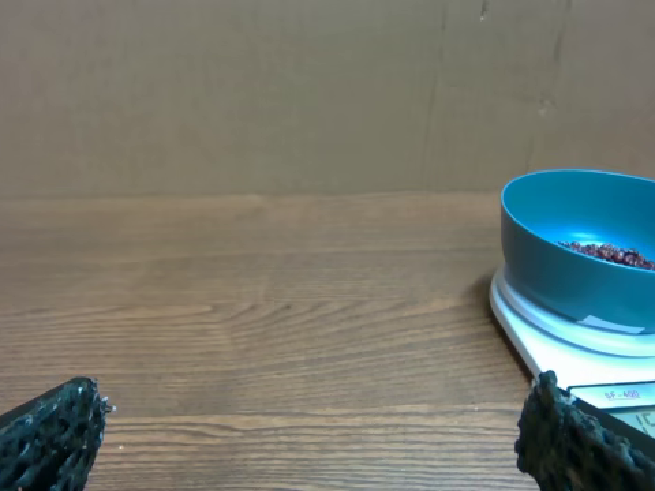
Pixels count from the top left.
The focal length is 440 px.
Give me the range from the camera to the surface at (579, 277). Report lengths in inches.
11.3 inches.
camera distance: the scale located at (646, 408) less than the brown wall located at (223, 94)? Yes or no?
Yes.
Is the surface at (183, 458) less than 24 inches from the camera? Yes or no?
Yes.
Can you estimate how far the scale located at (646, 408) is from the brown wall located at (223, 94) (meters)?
0.518 meters.
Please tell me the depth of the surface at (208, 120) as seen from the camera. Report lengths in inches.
22.3 inches.
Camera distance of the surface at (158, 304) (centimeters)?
40.0 centimeters.
